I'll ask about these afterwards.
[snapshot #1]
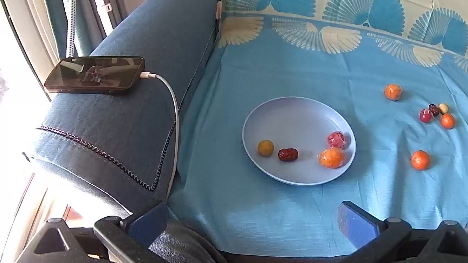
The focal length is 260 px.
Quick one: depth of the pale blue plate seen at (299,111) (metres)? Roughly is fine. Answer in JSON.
{"result_m": 0.49}
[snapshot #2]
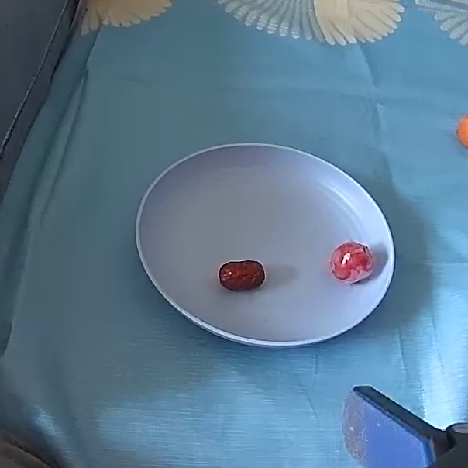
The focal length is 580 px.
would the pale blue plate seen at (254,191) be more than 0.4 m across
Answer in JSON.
{"result": false}
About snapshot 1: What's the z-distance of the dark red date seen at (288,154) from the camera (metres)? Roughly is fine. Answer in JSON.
{"result_m": 0.41}
